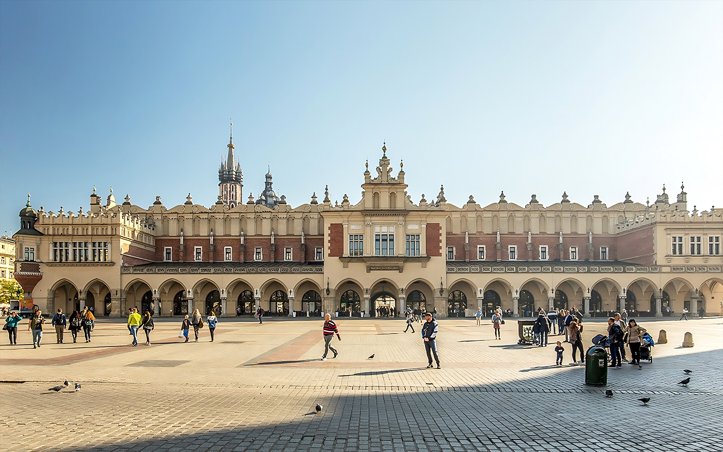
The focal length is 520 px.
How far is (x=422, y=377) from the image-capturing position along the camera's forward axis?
14.8 meters

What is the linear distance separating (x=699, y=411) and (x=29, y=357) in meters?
21.2

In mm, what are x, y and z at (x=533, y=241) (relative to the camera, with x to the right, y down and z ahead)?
(19461, 1709, 58906)

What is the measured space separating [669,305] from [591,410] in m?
50.6

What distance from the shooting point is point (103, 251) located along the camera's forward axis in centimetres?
5244

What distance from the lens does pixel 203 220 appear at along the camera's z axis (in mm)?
60375

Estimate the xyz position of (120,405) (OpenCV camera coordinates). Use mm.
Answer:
(-5197, 3873, 11250)

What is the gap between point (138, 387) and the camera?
44.4 ft

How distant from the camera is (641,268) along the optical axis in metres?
50.7

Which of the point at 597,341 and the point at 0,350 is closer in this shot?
the point at 597,341

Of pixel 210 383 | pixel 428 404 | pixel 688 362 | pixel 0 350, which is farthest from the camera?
pixel 0 350

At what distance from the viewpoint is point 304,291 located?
55531 millimetres

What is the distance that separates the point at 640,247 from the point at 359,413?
52327 mm

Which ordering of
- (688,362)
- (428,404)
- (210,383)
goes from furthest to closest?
(688,362) → (210,383) → (428,404)

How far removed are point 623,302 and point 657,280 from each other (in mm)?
3907

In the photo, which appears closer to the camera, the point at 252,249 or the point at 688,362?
the point at 688,362

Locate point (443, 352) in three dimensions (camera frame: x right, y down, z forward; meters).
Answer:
(3.23, 5.02, 20.66)

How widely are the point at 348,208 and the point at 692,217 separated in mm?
33971

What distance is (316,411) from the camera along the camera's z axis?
1029 centimetres

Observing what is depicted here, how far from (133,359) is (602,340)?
626 inches

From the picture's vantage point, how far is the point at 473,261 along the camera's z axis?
57750 mm

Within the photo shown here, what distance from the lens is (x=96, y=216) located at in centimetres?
5256

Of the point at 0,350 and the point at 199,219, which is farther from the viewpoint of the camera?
the point at 199,219
